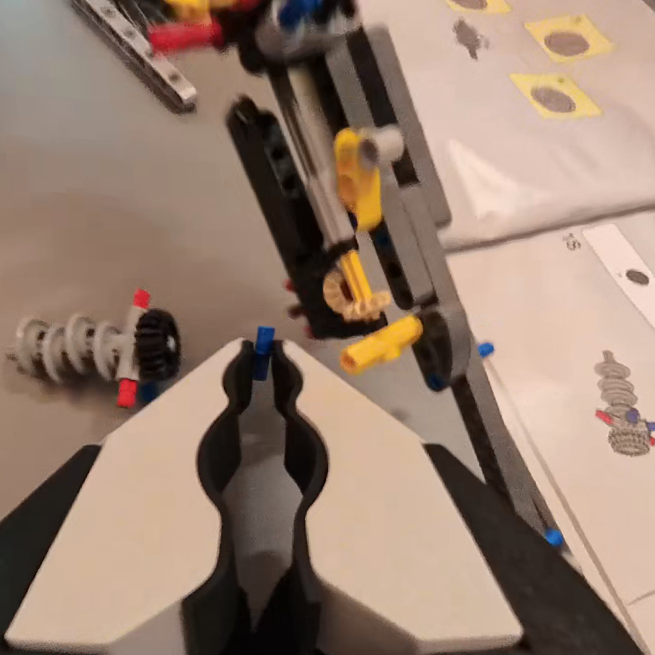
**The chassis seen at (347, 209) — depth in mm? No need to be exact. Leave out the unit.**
123

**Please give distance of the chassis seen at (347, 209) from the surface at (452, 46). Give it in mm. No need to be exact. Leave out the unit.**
187

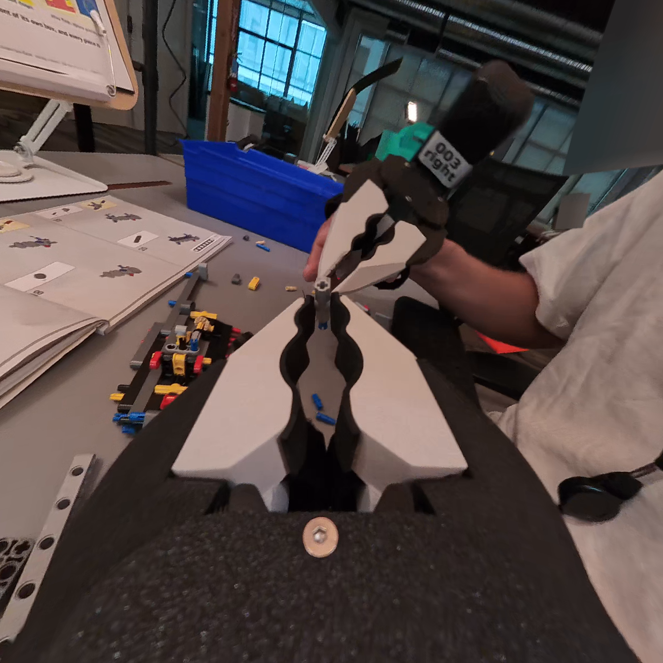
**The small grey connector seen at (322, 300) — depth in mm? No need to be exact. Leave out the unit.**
137

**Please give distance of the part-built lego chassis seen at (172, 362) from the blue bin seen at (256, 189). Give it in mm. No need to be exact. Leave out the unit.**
368

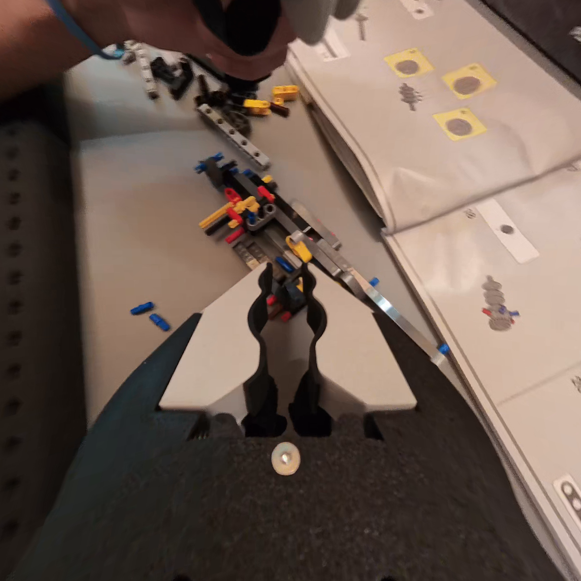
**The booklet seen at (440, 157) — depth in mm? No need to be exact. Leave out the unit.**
192

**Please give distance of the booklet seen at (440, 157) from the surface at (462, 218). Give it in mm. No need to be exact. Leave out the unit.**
51

